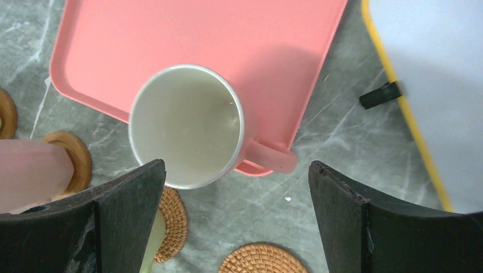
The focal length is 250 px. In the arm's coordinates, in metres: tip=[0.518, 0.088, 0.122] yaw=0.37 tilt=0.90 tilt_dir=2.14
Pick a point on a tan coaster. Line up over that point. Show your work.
Tan coaster: pixel (256, 258)
Where the gripper would land: (240, 164)
Offset right in the image ~ -0.011 m, after correcting for the viewing angle (in raw pixels, the point is right of the landing spot)
Offset up in the image ~ -0.109 m
Image right, in the arm's axes = (cos(yaw), sin(yaw)) = (cos(0.37), sin(0.37)) = (0.932, 0.362)
Image up, in the arm's axes = (-sin(yaw), cos(yaw)) = (-0.362, 0.932)
Move = offset right * image right + offset up * image up = -0.011 * (0.932, 0.362) + (-0.109) * (-0.362, 0.932) = (0.029, -0.106) m
Goal = tip + move = (0.518, 0.088) + (0.029, -0.106) = (0.547, -0.018) m
Distance to move = sqrt(0.029**2 + (-0.106)**2) = 0.110 m
Already lined up (within 0.02 m)? 0.110 >= 0.02, so no
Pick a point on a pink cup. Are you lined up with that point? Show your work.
Pink cup: pixel (193, 126)
Where the gripper would land: (240, 164)
Offset right in the image ~ -0.063 m
Offset up in the image ~ 0.028 m
Image right, in the arm's axes = (cos(yaw), sin(yaw)) = (cos(0.37), sin(0.37)) = (0.932, 0.362)
Image up, in the arm's axes = (-sin(yaw), cos(yaw)) = (-0.362, 0.932)
Move = offset right * image right + offset up * image up = -0.063 * (0.932, 0.362) + 0.028 * (-0.362, 0.932) = (-0.069, 0.003) m
Goal = tip + move = (0.518, 0.088) + (-0.069, 0.003) = (0.449, 0.091) m
Distance to move = sqrt((-0.069)**2 + 0.003**2) = 0.069 m
Lined up (within 0.02 m)? 0.069 >= 0.02, so no
